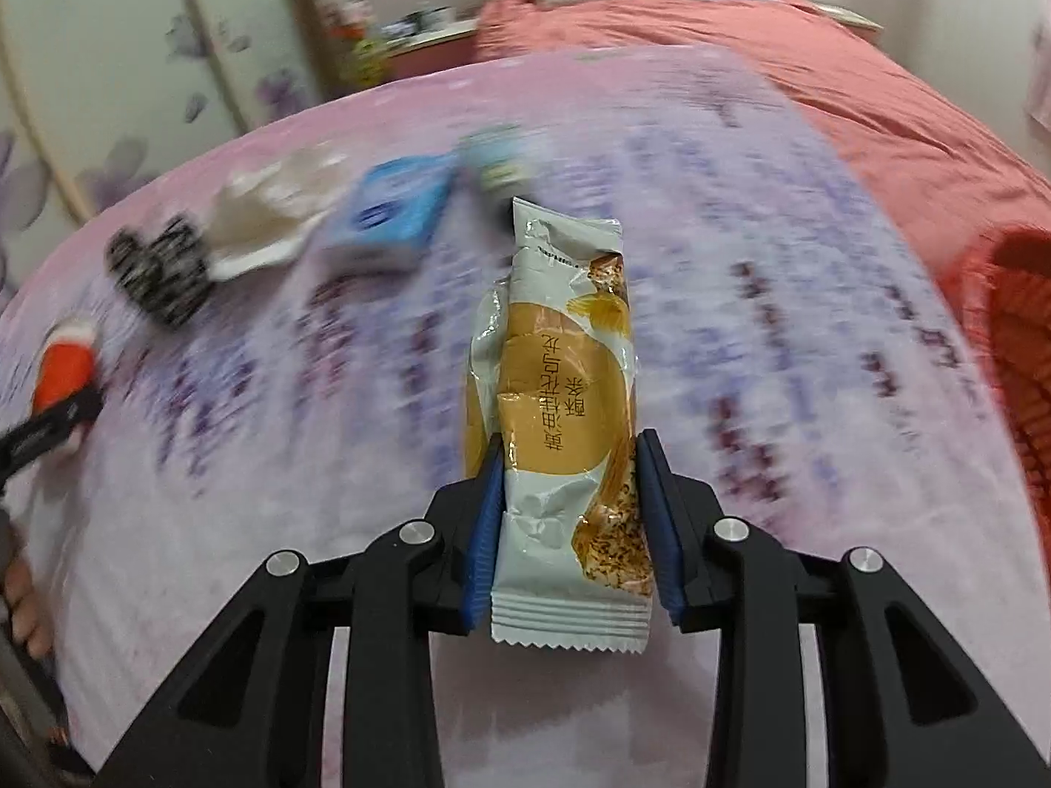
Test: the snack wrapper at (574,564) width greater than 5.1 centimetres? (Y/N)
N
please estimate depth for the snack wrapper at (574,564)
89 millimetres
